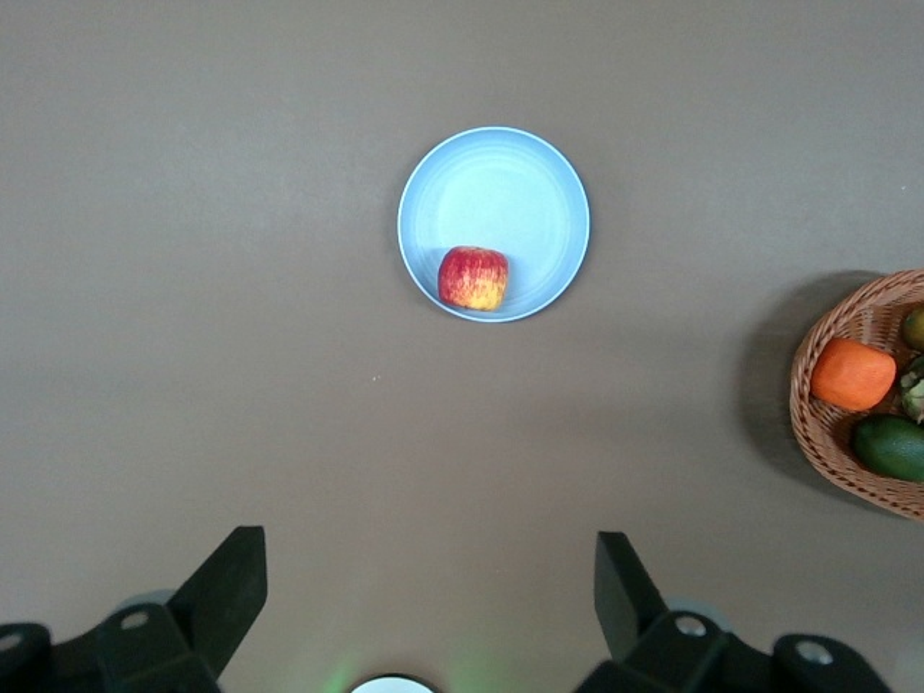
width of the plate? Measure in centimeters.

20.1 cm.

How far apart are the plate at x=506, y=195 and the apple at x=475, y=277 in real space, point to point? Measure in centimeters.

10.8 cm.

